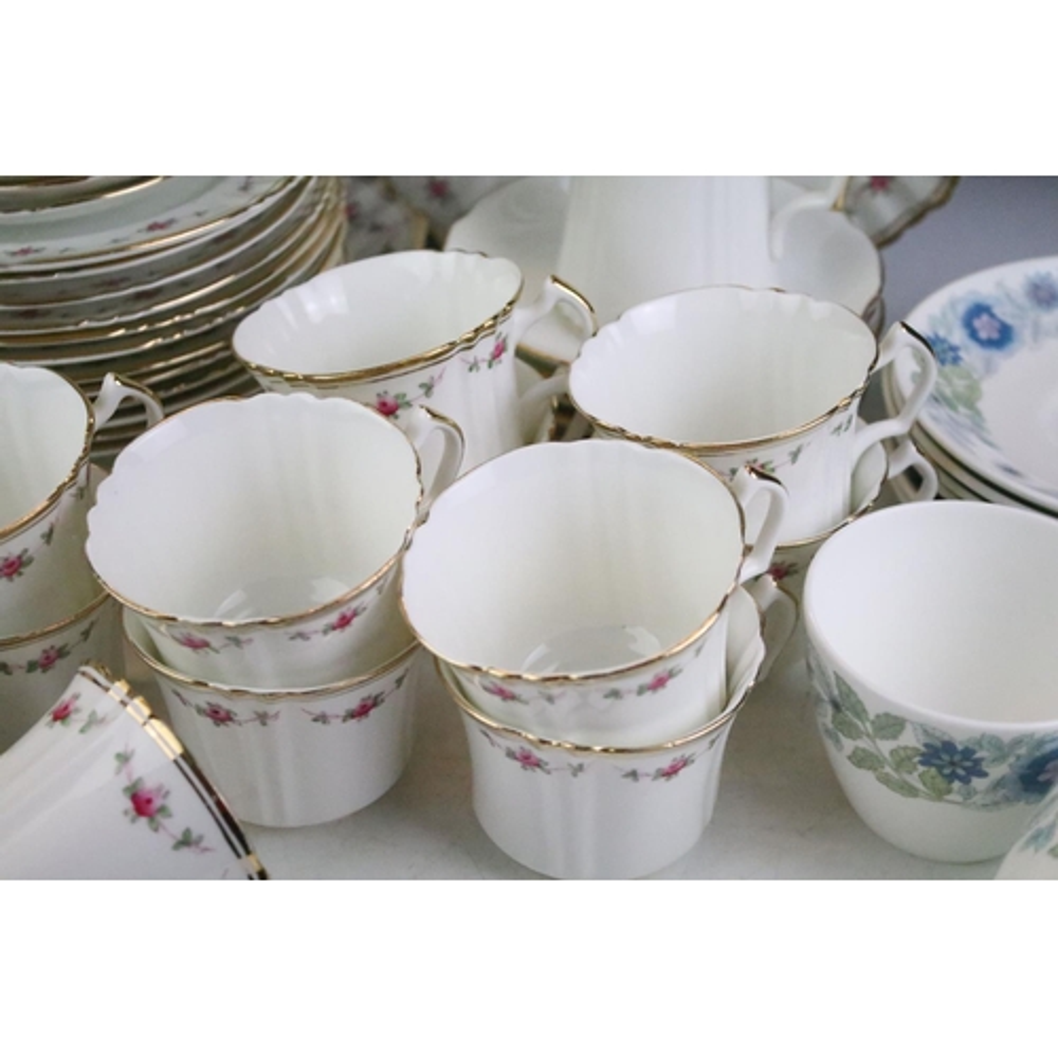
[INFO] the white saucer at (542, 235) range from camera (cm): 69.6
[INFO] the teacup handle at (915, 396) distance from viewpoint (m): 0.577
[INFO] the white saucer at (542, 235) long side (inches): 5.5
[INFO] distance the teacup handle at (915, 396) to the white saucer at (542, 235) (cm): 16.8
